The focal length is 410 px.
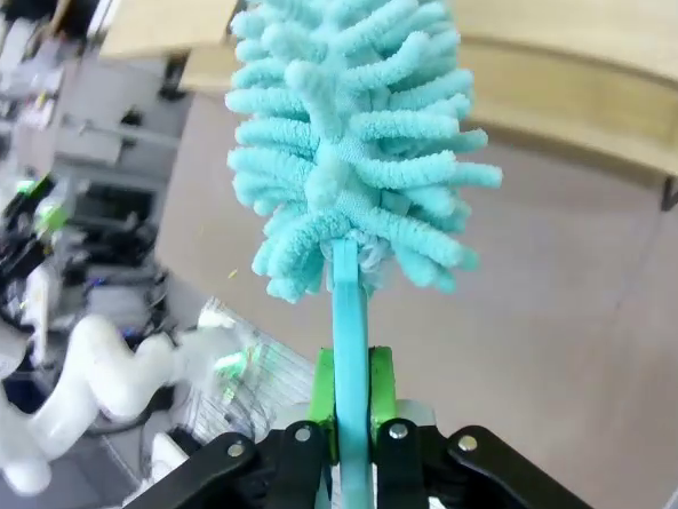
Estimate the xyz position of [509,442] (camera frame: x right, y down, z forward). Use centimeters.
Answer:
(24.3, 26.8, 51.5)

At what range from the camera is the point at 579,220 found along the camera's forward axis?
47.9cm

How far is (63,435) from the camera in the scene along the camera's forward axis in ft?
2.269

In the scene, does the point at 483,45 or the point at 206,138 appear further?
the point at 206,138

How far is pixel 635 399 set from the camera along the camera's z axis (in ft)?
1.377

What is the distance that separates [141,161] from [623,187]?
299.2 centimetres

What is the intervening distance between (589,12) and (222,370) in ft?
3.223

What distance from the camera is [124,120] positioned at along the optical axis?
2.908 m

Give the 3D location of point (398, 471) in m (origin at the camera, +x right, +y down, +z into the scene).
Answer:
(0.013, 0.048, 0.082)

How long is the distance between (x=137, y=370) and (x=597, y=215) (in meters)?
0.849

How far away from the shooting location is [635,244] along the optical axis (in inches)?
17.10

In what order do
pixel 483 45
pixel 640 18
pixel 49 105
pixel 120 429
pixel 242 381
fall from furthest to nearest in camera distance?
pixel 120 429, pixel 49 105, pixel 242 381, pixel 483 45, pixel 640 18

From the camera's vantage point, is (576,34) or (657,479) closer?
(576,34)

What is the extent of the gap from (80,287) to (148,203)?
27.34 inches

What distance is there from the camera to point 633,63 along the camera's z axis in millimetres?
174

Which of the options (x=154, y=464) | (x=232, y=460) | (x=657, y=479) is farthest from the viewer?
(x=154, y=464)

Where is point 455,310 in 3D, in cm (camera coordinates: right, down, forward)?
(16.7, 8.0, 57.3)

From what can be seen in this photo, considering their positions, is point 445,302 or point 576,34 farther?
point 445,302

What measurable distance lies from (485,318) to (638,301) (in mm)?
217

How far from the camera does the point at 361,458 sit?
0.107 m

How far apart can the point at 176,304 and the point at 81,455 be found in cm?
227.7

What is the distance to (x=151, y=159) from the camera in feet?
8.713

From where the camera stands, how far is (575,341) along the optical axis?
0.474 m
